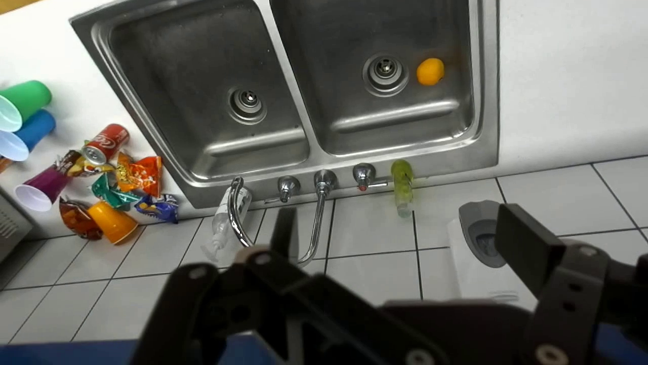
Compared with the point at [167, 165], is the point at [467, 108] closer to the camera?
yes

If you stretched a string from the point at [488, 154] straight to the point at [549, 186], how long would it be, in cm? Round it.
approx. 15 cm

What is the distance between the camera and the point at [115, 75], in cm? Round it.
approx. 83 cm

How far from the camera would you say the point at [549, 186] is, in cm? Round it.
approx. 83 cm

